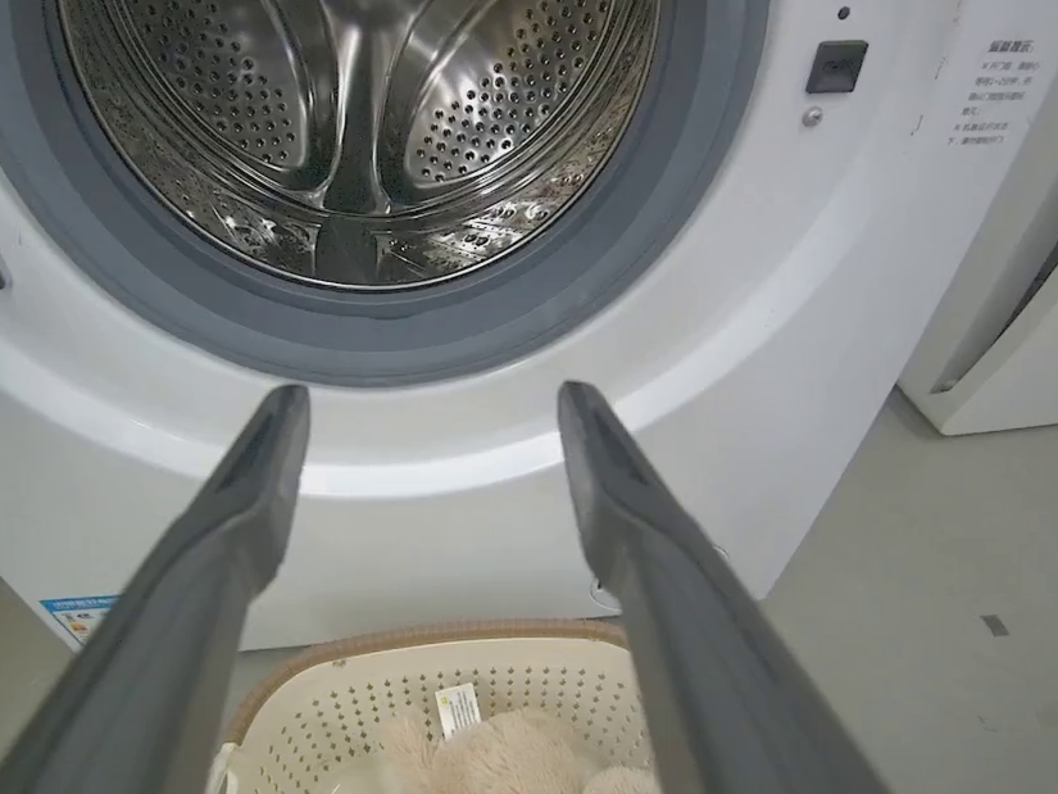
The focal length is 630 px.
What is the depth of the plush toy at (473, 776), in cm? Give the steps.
Real size ≈ 12.3 cm
Edges: (393, 776), (586, 776)
Size in pixels = 586 - 393 = 193 px
Depth = focal length * real size / size in pixels = 630 * 12.3 / 193 = 40.2 cm
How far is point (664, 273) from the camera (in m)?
0.342
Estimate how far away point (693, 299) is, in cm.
35.4
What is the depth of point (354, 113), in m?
0.652
